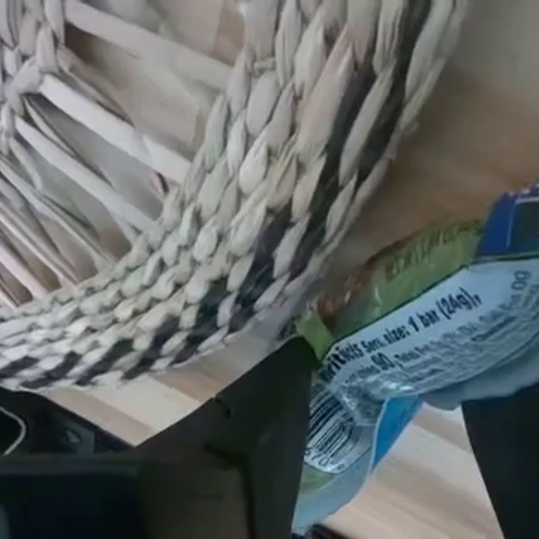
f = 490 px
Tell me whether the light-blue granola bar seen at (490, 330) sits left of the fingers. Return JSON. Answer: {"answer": false}
